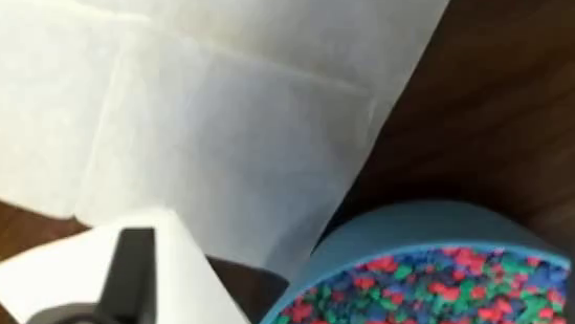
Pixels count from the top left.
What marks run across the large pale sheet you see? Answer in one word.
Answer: Creases
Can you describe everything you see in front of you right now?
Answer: I see a large, pale sheet that looks like paper or cloth, with fold lines in it, lying on a dark brown wooden surface. At the lower right is a blue bowl filled with small red, green and blue pieces. At the lower left there is a white shape with a black part, which looks like part of my gripper.
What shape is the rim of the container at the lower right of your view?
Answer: Rounded, like a circle
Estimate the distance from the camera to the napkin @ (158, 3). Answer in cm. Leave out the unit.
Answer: 31.2
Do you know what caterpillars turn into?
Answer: Butterflies or moths
